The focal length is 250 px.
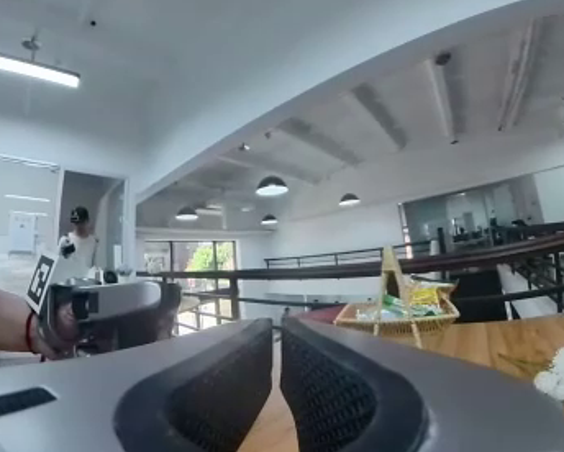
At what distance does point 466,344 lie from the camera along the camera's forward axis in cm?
63.2

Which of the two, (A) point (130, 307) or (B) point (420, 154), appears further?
(B) point (420, 154)

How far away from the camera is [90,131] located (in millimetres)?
2846

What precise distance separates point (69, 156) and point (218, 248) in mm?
4390

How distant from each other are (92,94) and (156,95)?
38.95 inches

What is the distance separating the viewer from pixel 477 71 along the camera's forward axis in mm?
3026

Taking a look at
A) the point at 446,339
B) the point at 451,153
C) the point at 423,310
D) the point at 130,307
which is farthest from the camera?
the point at 451,153

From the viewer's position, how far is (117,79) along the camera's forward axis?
2.792 m

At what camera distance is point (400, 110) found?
4.522 m

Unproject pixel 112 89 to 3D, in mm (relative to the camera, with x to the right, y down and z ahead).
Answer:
(-2563, -2010, 2937)

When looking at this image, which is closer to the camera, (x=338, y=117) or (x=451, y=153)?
(x=338, y=117)

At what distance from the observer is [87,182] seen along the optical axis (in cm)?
295.3

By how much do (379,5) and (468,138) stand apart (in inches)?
230.86

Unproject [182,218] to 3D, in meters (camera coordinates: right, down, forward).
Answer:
(-2.446, -0.155, 5.871)

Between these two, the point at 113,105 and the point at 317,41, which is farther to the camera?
the point at 113,105

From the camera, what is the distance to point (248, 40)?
201.7cm

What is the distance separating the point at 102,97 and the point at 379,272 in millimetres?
4220

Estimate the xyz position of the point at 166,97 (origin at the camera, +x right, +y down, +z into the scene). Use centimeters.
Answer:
(-168.3, -184.3, 310.0)

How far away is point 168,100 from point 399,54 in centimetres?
307.3

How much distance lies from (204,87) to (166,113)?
942 millimetres

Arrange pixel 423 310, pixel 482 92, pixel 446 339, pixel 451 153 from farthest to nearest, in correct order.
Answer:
pixel 451 153 > pixel 482 92 > pixel 446 339 > pixel 423 310

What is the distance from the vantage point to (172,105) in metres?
2.928

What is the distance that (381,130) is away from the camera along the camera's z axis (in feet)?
17.000
